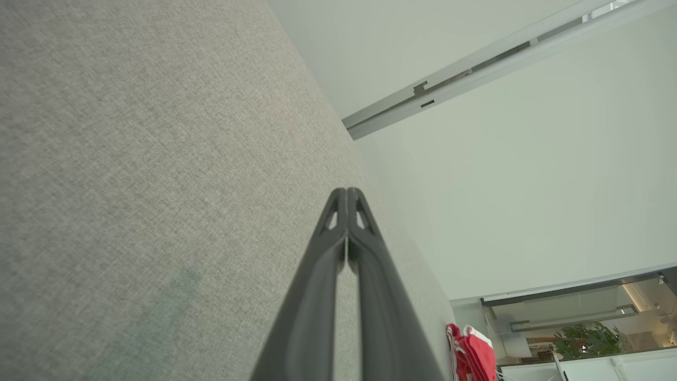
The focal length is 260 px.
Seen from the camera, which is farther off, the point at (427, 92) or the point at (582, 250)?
the point at (582, 250)

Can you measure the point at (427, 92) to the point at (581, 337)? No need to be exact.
approx. 433 centimeters

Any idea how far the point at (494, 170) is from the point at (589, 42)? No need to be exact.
approx. 37 centimeters

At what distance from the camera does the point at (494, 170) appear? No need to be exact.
approx. 76 centimeters

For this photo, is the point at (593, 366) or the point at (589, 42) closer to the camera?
the point at (589, 42)

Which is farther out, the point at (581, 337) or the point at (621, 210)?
the point at (581, 337)

